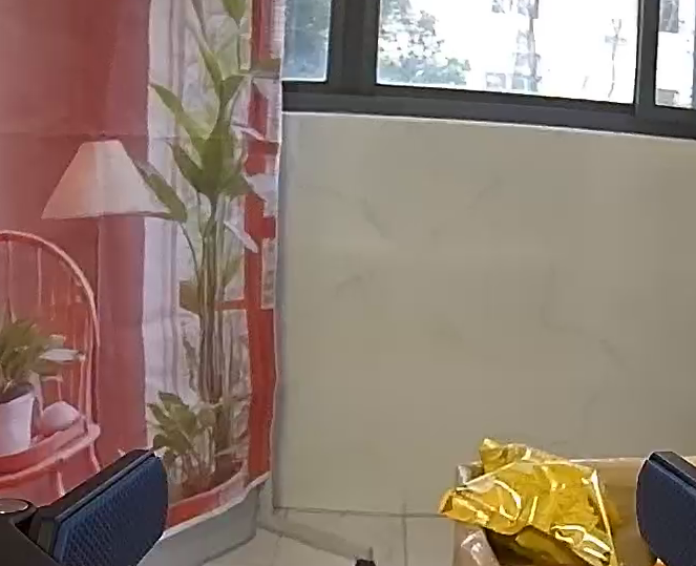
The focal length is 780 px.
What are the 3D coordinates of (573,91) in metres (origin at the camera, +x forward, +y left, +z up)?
(1.806, -0.541, 0.462)

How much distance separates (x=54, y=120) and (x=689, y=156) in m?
1.369

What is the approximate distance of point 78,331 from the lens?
1.144 metres

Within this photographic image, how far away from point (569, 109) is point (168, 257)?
102.3 cm

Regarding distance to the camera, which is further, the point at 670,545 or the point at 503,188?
the point at 503,188

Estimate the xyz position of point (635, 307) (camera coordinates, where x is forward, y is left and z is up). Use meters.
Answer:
(1.757, -0.672, -0.058)

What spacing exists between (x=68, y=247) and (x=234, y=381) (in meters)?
0.503

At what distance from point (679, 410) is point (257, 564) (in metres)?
1.070

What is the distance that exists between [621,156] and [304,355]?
0.858 meters

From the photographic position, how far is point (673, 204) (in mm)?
1708

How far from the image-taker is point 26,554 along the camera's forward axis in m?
0.085

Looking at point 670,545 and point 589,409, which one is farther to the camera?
point 589,409

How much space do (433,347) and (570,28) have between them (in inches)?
32.85

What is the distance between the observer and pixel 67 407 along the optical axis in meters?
1.137

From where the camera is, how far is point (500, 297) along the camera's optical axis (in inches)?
69.69

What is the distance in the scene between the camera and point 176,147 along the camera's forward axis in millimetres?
1283

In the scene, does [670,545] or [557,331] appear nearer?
[670,545]

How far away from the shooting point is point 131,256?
1.228 m

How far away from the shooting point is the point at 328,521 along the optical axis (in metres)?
1.845

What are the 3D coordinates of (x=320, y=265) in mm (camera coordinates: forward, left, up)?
(1769, 62, 40)

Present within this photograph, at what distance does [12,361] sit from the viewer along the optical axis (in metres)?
1.035
